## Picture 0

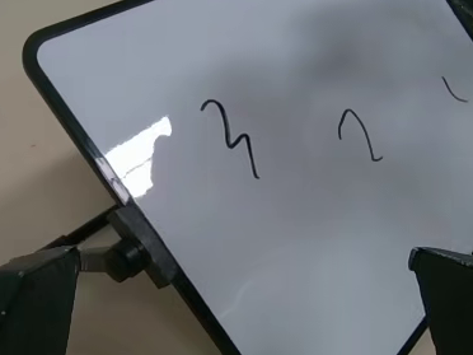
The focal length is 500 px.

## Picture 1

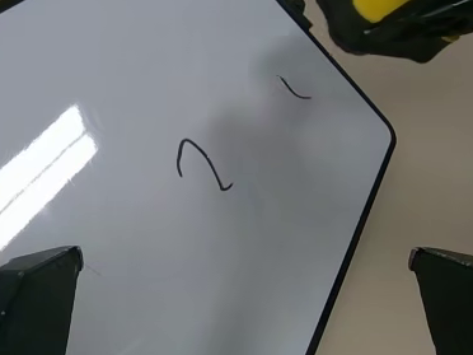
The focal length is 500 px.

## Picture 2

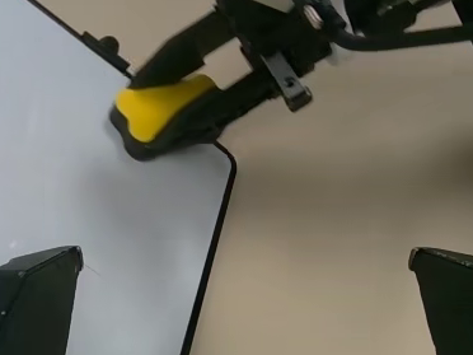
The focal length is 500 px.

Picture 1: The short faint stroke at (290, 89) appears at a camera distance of 25.7 cm.
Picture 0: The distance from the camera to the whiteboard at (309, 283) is 19.0 cm.
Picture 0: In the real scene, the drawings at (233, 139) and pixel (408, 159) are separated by 9.5 cm, point to point.
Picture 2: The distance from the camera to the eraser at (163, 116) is 26.4 cm.
